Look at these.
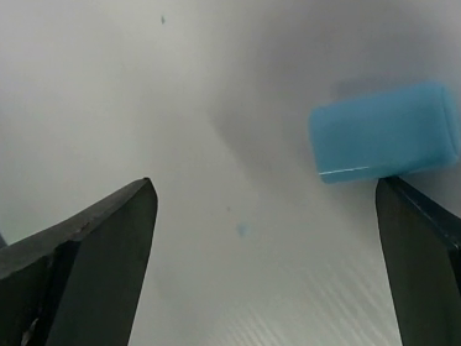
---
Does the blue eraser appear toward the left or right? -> right
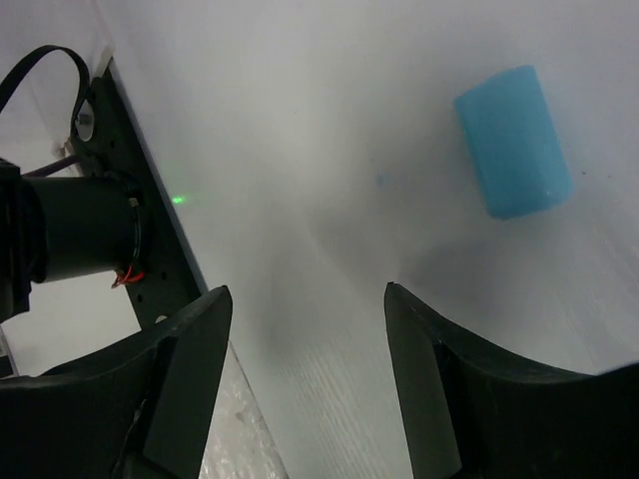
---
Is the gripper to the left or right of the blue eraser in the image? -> left
